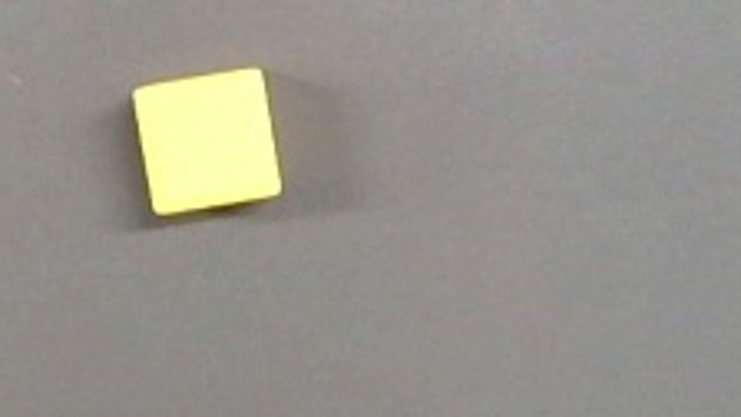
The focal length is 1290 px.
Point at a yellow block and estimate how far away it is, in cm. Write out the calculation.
Location: (210, 150)
Endpoints: (196, 76), (218, 207)
Apparent size = sqrt((218 - 196)**2 + (207 - 76)**2) = 133 px
Actual size ~ 5.1 cm
Depth = focal length * actual size / apparent size = 1290 * 5.1 / 133 = 49.5 cm
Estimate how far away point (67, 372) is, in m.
0.565
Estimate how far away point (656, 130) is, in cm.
54.0
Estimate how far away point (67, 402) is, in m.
0.567
